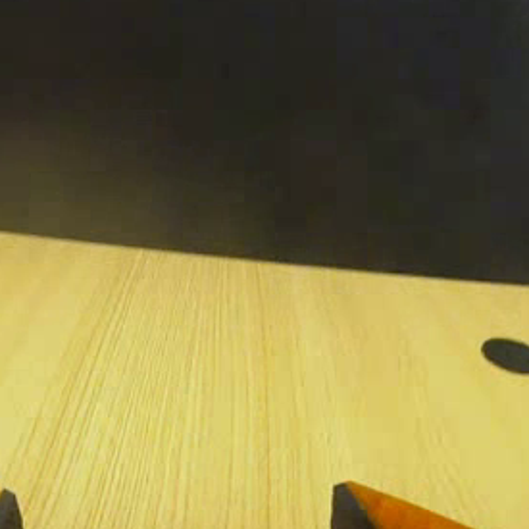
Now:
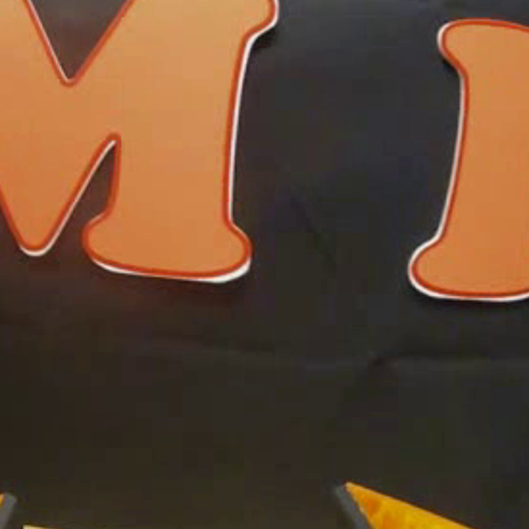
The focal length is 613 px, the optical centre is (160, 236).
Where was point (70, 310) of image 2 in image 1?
out of view
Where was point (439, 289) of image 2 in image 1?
out of view
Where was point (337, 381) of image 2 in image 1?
out of view
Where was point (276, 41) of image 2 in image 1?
out of view
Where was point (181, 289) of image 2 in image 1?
out of view
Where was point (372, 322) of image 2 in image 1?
out of view
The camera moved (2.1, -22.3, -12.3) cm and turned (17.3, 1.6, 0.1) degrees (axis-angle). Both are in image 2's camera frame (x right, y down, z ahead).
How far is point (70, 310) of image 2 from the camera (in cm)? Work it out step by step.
Match in image 1: out of view, so can't triangulate
Depth by eye ≈ 53.9 cm
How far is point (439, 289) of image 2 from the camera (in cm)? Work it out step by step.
Match in image 1: out of view, so can't triangulate
Depth by eye ≈ 50.0 cm
